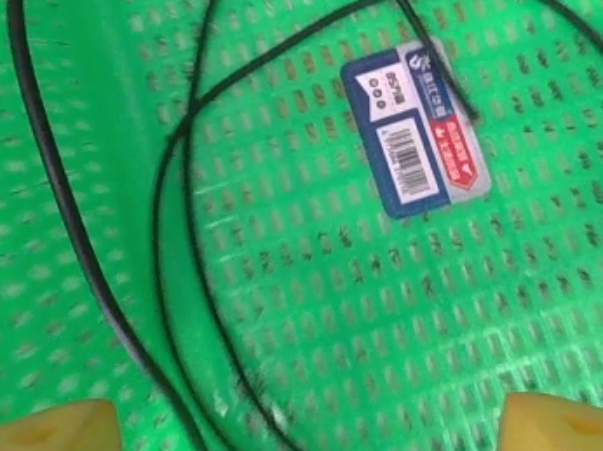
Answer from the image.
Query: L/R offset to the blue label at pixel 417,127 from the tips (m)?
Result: right: 0.037 meters
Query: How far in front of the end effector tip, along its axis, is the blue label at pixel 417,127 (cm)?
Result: 13.4 centimeters
